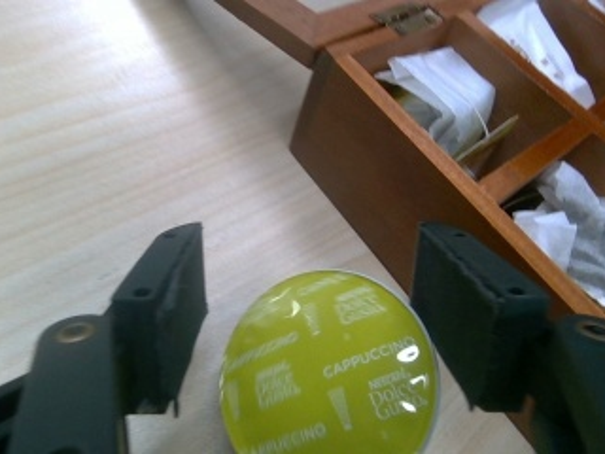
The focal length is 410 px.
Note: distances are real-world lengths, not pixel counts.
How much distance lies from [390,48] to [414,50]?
0.01 metres

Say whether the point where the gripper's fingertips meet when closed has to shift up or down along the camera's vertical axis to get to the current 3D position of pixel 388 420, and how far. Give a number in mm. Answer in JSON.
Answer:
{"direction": "down", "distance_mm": 34}

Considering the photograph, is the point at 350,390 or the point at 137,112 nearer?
the point at 350,390

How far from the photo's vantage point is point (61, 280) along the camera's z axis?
124mm

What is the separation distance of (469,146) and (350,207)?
45 mm

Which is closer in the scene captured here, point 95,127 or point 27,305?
point 27,305

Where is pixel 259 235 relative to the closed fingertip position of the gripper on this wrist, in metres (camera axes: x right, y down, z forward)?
(-0.016, -0.004, 0.035)

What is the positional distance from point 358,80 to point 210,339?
92mm

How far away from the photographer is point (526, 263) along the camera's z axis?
10.7cm

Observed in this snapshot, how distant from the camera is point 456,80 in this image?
14.9 cm

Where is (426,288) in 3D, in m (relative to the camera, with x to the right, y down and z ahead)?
(0.027, 0.013, 0.091)

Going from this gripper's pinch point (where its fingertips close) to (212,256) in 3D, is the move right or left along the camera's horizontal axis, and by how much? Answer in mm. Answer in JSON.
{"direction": "left", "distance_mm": 32}

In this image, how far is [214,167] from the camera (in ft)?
0.52

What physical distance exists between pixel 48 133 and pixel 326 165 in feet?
0.35

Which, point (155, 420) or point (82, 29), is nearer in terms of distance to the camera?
point (155, 420)

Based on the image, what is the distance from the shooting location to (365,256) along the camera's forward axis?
0.512 feet

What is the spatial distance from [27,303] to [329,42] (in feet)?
0.41

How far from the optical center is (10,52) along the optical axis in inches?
6.30

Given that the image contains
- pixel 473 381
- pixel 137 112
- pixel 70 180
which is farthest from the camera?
pixel 137 112

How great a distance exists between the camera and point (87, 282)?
126mm

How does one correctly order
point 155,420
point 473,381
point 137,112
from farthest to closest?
1. point 137,112
2. point 155,420
3. point 473,381

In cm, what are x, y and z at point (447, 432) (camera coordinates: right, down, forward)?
(4.5, 6.5, 13.3)

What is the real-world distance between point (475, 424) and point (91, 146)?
16.5 cm

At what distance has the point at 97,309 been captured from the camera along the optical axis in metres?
0.12

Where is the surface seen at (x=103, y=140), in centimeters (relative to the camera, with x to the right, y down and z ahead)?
(-7.7, -3.3, 15.2)

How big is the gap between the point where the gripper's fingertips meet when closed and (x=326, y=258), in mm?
39

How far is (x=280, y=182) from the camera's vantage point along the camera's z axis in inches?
6.41
